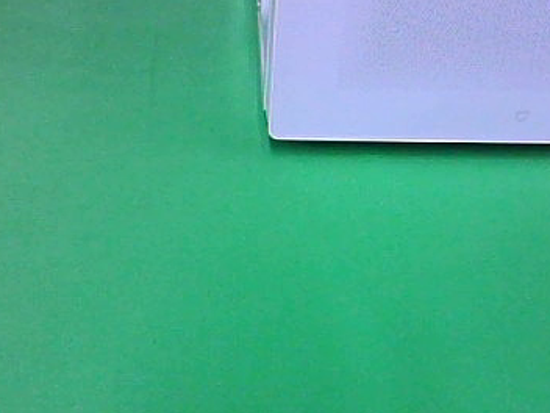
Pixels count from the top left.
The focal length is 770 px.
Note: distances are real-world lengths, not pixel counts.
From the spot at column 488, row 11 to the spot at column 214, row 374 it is 28.6 centimeters.
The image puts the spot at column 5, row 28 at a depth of 66.1 centimeters.
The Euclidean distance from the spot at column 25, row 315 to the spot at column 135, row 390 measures 8.4 centimeters.
